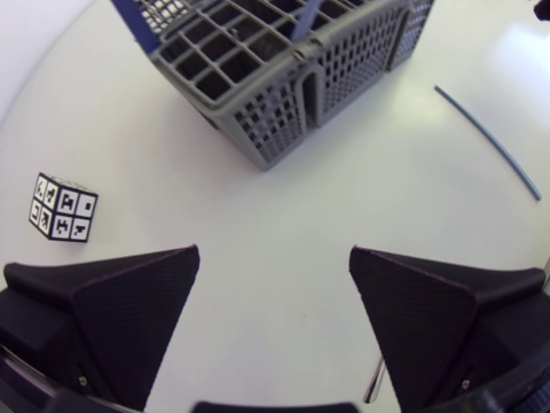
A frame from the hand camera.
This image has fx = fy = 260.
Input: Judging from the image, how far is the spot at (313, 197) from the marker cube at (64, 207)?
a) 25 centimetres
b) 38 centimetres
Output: a
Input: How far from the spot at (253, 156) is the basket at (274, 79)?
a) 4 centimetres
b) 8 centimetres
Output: b
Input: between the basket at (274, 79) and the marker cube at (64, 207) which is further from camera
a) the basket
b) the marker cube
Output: b
